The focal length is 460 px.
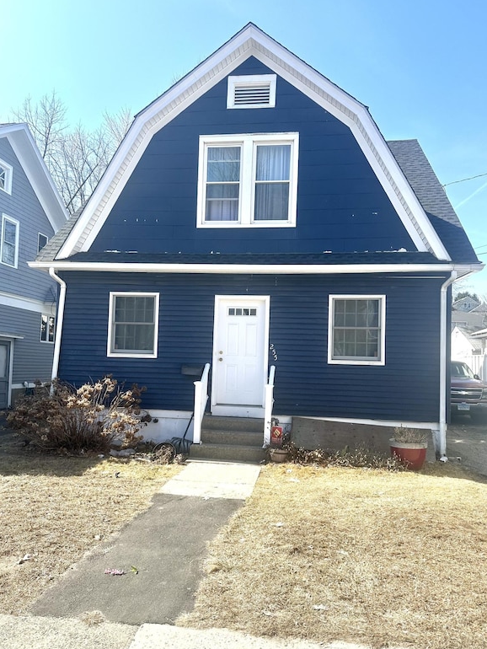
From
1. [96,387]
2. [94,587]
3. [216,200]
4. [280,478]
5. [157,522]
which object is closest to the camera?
[94,587]

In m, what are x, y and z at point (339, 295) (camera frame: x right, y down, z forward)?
(1.82, -0.55, 8.73)

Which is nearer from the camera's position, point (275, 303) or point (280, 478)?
point (280, 478)

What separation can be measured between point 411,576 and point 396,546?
1.80 feet

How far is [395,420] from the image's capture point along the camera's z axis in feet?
27.6

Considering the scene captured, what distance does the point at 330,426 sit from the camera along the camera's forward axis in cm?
824

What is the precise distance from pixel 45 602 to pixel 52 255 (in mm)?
7431

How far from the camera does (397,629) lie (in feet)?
9.39

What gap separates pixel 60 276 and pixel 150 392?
3.07 meters

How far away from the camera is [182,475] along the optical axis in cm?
662

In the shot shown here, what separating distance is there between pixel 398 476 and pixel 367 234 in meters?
4.42

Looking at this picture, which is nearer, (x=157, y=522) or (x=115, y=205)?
(x=157, y=522)

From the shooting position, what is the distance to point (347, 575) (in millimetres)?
3567

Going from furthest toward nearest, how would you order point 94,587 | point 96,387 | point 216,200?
point 216,200
point 96,387
point 94,587

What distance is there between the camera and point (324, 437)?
26.6 feet

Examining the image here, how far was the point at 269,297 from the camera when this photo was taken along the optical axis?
8875 millimetres

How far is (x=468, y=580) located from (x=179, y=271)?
697 cm

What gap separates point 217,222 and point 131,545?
21.6 feet

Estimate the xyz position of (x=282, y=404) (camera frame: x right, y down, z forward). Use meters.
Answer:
(0.74, 1.51, 8.64)

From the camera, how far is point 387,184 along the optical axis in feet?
28.7

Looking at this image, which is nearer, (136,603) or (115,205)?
(136,603)

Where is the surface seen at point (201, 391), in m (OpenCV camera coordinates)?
(-0.75, 1.20, 8.17)

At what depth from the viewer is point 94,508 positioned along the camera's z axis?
5106mm
